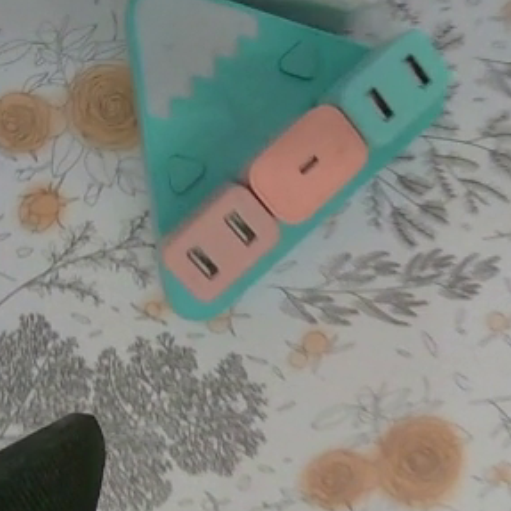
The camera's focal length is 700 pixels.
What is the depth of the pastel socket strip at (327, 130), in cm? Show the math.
True size ≈ 11.7 cm
Edges: (145, 156), (440, 115)
Apparent size = sqrt((440 - 145)^2 + (156 - 115)^2) = 298 px
Distance = focal length * true size / apparent size = 700 * 11.7 / 298 = 27.5 cm
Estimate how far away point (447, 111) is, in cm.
33.1
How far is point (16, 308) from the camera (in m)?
0.320
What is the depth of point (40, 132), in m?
0.314
